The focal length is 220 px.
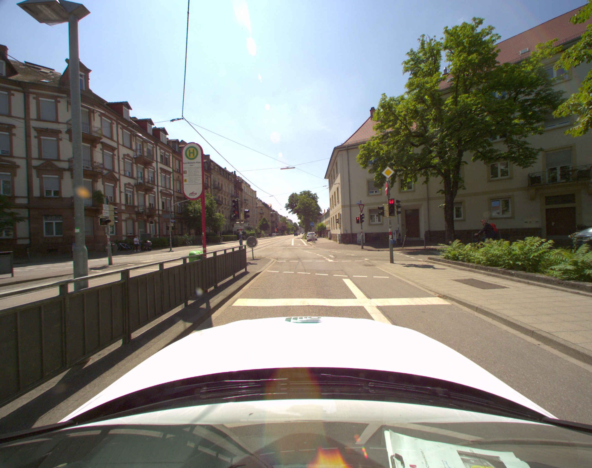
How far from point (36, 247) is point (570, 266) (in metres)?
34.4

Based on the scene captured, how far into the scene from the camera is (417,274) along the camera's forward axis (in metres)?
7.65

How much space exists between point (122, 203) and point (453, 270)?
3332cm

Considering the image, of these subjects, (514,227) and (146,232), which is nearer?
(514,227)

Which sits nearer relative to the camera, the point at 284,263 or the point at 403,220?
the point at 284,263

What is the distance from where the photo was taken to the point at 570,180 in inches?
600

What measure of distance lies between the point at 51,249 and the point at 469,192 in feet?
126

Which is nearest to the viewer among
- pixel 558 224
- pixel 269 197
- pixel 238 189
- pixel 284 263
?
pixel 284 263

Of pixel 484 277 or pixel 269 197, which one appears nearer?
pixel 484 277

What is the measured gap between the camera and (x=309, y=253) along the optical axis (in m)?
16.0

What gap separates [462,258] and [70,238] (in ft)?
104

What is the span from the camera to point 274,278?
24.6ft

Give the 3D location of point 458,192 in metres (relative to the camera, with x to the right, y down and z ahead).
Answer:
(13.77, -3.46, 19.22)

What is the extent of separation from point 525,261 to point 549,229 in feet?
50.6

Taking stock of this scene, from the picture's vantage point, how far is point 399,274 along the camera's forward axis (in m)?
7.86

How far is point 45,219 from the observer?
2109cm

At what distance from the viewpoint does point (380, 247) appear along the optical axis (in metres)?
18.9

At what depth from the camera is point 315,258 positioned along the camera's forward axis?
43.3ft

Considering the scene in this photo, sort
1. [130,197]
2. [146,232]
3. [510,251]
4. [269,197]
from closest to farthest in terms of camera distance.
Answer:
[510,251] < [269,197] < [130,197] < [146,232]

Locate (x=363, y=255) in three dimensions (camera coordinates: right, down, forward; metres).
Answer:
(3.90, 1.39, 13.75)

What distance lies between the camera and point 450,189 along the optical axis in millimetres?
19565

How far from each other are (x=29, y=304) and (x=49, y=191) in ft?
80.3

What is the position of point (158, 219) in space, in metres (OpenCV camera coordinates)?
(-21.20, -1.96, 33.12)
